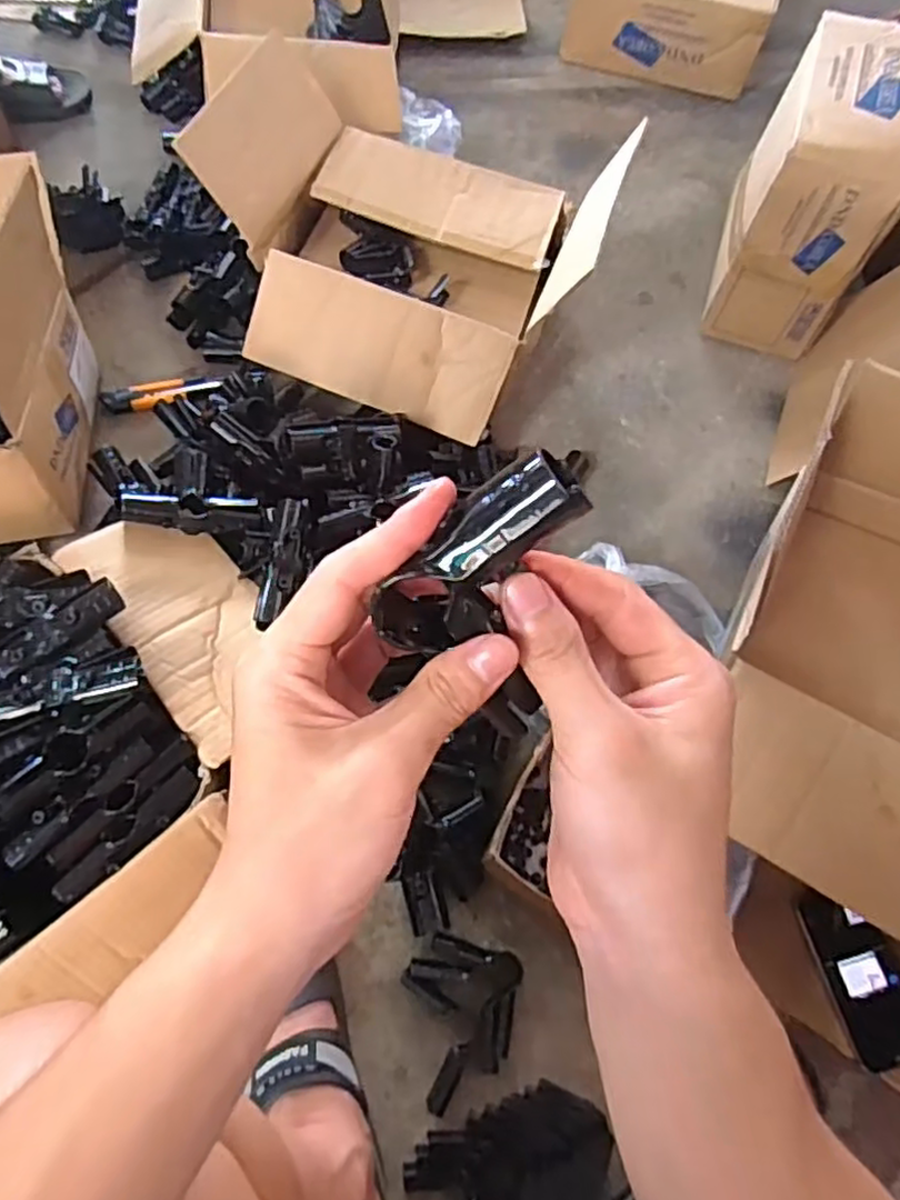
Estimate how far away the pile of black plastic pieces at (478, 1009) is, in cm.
65.2
